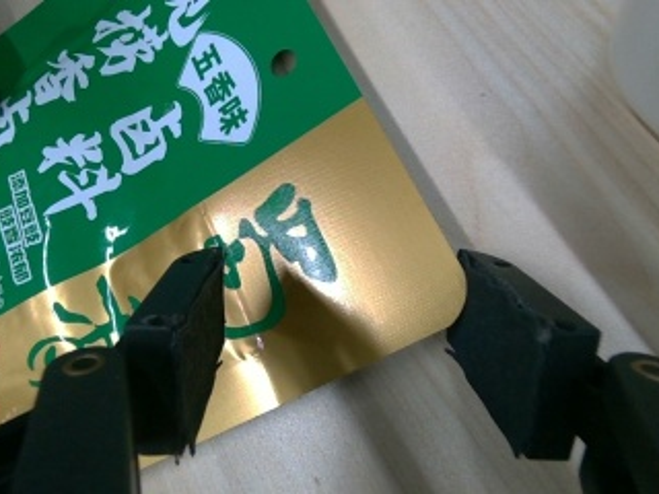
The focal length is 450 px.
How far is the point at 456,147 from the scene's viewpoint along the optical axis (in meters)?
0.12

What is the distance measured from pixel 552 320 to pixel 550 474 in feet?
0.17

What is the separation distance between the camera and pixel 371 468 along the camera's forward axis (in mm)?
112

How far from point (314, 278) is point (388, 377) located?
3.1 centimetres

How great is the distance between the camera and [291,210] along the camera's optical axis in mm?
115

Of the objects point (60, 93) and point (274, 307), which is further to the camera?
point (60, 93)

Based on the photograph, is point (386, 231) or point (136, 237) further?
point (136, 237)

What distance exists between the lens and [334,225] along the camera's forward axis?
0.11 meters

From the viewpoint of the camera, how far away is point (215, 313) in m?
0.09

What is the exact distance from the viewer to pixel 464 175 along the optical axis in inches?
4.64

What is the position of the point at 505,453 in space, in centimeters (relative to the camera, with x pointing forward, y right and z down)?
(10.6, 4.0, 4.8)

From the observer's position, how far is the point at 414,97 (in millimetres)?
124

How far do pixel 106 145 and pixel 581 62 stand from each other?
134 millimetres

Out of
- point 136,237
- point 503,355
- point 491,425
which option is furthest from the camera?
point 136,237

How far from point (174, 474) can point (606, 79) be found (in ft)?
0.50

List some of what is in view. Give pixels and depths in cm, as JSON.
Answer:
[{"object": "packet", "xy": [167, 155], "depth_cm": 13.0}]

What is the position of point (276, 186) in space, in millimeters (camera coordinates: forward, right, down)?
(117, -14, -16)

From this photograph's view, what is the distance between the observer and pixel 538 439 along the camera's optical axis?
2.80 inches
